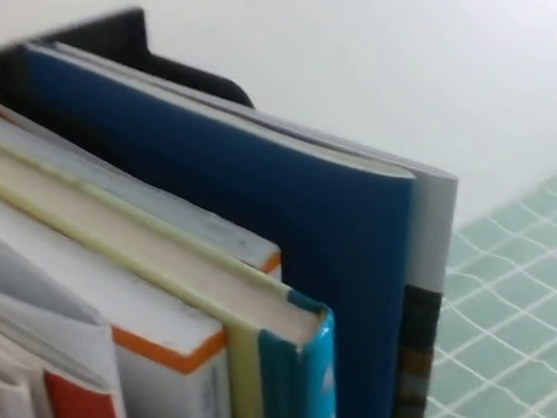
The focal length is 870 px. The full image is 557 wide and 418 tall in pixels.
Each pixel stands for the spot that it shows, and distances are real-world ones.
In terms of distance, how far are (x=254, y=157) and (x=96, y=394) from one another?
0.14m

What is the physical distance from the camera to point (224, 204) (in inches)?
13.72

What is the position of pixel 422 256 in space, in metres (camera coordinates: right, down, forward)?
(0.051, 0.017, 0.309)

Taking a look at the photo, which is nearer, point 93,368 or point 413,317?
point 93,368

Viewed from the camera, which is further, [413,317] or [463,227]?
[463,227]

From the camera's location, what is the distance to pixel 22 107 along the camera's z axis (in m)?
0.44

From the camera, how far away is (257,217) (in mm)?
338

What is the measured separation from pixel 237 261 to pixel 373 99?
1.350 ft

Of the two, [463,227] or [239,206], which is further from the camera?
[463,227]

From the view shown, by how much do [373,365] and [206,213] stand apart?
0.09 m

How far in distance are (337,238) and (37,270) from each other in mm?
111

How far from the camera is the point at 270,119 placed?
0.35m

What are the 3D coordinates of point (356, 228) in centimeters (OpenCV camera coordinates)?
(2.8, 0.7, 30.6)

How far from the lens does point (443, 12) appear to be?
27.27 inches

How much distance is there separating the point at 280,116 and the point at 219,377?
0.36 metres

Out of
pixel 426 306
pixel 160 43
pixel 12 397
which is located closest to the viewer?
pixel 12 397

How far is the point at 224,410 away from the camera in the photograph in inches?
10.71

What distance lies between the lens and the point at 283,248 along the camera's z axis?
33.5 centimetres

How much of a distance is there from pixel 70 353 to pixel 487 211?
0.71 meters

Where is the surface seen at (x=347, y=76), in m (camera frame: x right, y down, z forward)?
(0.051, -0.098, 0.641)

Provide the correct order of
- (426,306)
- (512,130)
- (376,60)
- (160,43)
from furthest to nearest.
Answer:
(512,130) > (376,60) > (160,43) > (426,306)

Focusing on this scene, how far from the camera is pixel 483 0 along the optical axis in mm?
726

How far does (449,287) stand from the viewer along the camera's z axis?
77.8 centimetres
